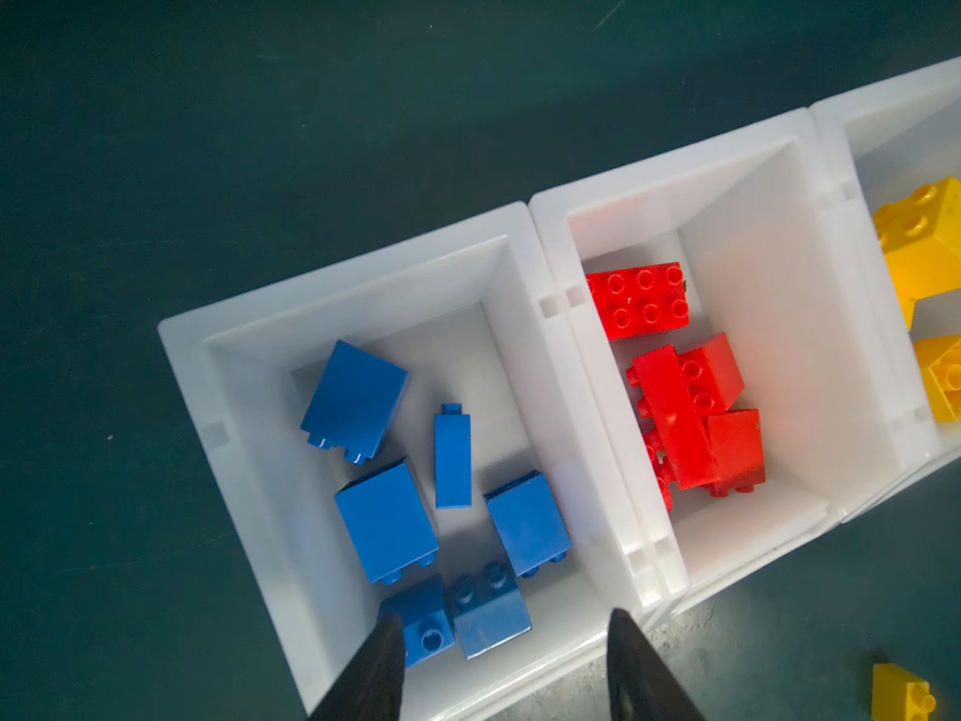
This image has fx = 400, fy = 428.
If you slide a card upward over the picture from the bottom, which of the blue brick at (381, 504) or the yellow brick at (941, 231) disappears later? -> the yellow brick
Suppose someone at the camera is told the yellow brick at (941, 231) is leftward of the blue brick at (381, 504). Were they told the truth? -> no
If I put my fingers on the left side of the blue brick at (381, 504), from the camera's view, are they between the blue brick at (381, 504) and the yellow brick at (941, 231)? -> no
